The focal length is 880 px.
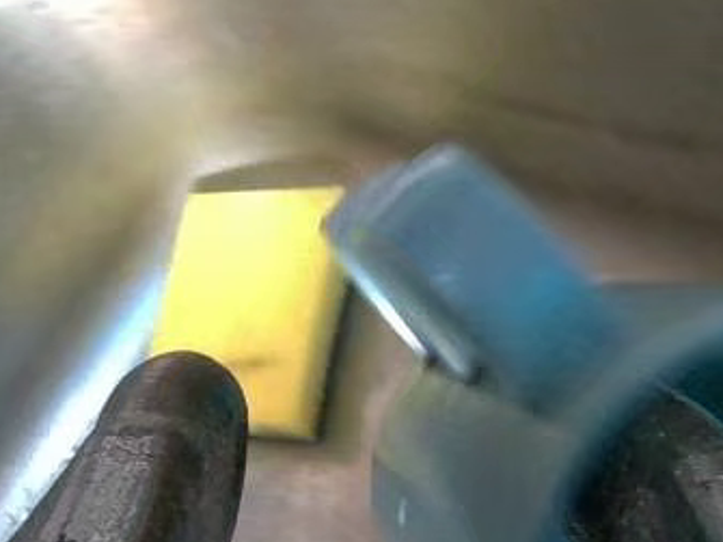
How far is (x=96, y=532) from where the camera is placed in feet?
0.21

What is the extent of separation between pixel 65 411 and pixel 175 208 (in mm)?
90

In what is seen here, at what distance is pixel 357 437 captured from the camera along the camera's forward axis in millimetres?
310

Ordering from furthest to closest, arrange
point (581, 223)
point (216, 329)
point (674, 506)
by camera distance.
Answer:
point (216, 329) > point (581, 223) > point (674, 506)

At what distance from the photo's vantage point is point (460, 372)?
0.320ft

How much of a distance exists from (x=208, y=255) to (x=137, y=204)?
3.4 cm

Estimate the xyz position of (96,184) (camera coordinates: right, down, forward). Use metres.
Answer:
(-0.098, -0.031, 0.319)

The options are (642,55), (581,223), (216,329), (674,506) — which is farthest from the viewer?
(216,329)

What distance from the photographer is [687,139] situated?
227mm

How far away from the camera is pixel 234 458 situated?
91 mm

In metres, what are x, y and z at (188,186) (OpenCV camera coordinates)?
(-0.068, -0.033, 0.343)

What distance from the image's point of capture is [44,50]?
283mm

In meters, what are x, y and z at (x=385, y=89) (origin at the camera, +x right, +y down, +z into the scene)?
(0.007, -0.059, 0.291)

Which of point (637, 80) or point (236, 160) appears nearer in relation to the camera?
point (637, 80)

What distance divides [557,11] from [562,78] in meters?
0.02

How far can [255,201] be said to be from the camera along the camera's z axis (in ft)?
1.10

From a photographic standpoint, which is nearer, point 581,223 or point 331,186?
point 581,223

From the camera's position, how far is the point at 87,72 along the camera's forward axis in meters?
0.30

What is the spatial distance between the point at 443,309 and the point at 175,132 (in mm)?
253

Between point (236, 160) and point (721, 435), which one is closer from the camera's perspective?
point (721, 435)

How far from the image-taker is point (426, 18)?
250 mm

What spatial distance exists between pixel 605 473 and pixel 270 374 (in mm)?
226
